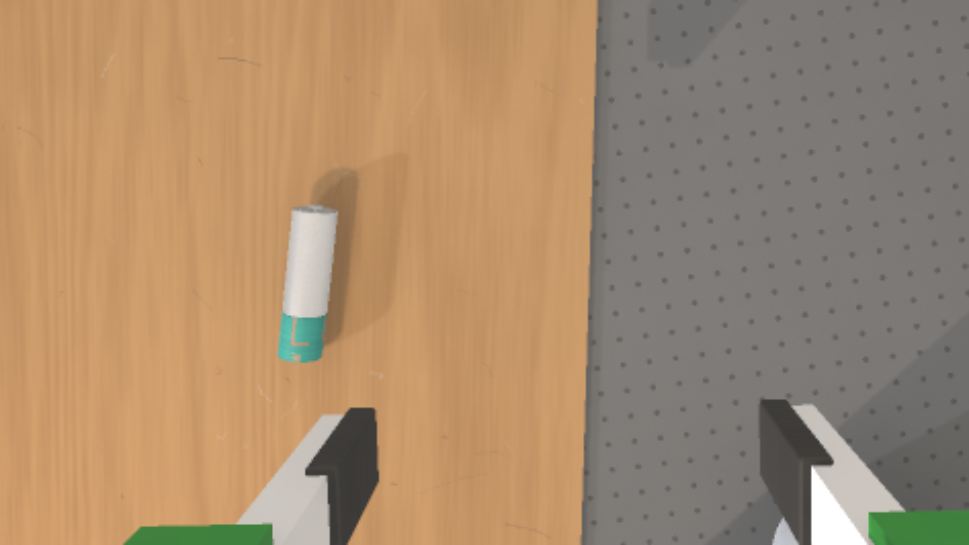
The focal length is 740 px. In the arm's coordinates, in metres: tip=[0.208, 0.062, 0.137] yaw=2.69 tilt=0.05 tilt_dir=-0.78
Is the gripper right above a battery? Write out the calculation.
Battery: at (308, 283)
Going straight down, the gripper lands at: (577, 329)
Gap right in the image: about -0.087 m
Gap up in the image: about 0.019 m
Image right, in the arm's axes = (cos(yaw), sin(yaw)) = (cos(2.69), sin(2.69)) = (-0.900, 0.436)
Image up, in the arm's axes = (-sin(yaw), cos(yaw)) = (-0.436, -0.900)
Move = gap right * image right + gap up * image up = -0.087 * (-0.900, 0.436) + 0.019 * (-0.436, -0.900) = (0.070, -0.055) m
Goal = tip + move = (0.208, 0.062) + (0.070, -0.055) = (0.278, 0.007) m
Length of the move = sqrt(0.070^2 + (-0.055)^2) = 0.089 m
Lined up (within 0.02 m)? 0.089 >= 0.02, so no
